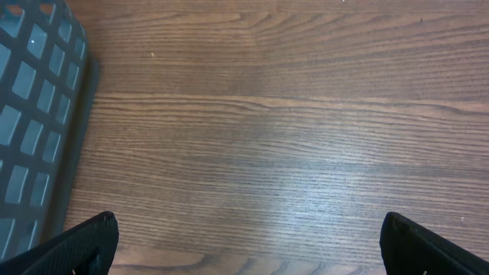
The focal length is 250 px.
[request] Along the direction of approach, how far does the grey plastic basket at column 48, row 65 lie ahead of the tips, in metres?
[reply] about 0.137 m
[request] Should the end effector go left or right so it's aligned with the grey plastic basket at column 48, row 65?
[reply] left
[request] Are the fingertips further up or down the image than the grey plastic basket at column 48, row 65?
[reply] down
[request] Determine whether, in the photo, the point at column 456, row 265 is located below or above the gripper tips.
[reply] below
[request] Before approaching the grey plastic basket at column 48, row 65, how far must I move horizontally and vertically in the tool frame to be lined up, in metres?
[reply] left: 0.162 m and up: 0.037 m
